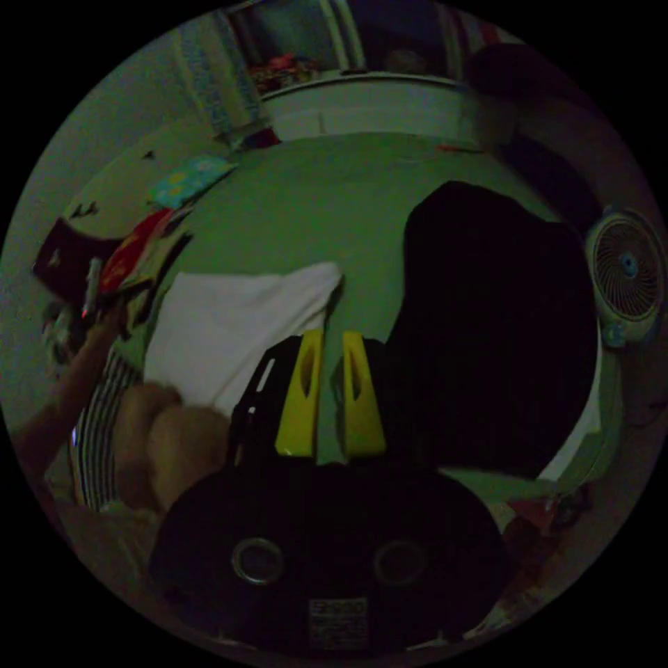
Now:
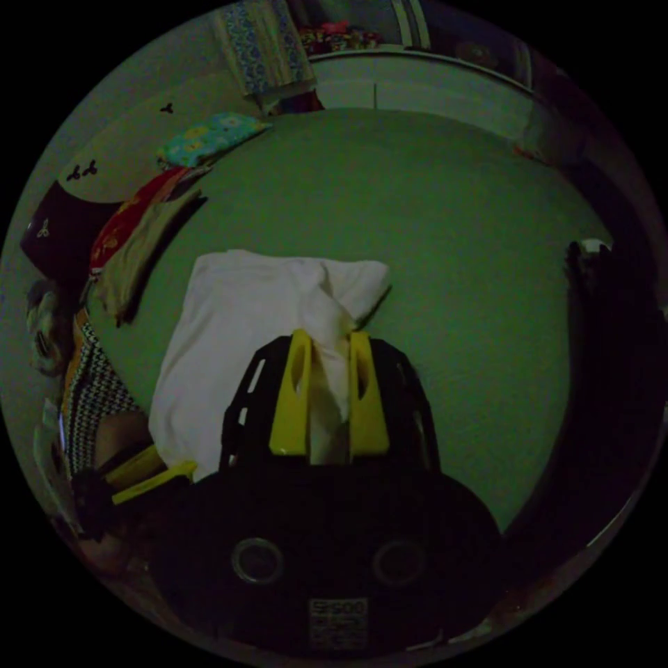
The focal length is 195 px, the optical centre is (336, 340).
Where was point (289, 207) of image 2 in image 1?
[247, 232]
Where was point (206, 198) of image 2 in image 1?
[191, 235]
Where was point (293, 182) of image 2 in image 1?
[250, 215]
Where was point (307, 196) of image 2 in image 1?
[257, 224]
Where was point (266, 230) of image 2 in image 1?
[233, 248]
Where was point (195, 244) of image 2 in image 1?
[191, 262]
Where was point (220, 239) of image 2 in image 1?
[206, 257]
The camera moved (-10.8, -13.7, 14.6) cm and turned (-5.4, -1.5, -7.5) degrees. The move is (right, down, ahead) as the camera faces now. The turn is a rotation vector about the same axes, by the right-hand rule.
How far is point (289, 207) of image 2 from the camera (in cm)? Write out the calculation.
Same point in image 1: (247, 232)
Lens distortion: too large to triangulate
Depth by eye ≈ 27.3 cm
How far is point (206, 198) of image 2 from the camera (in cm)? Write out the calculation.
Same point in image 1: (191, 235)
Lens distortion: too large to triangulate
Depth by eye ≈ 37.0 cm
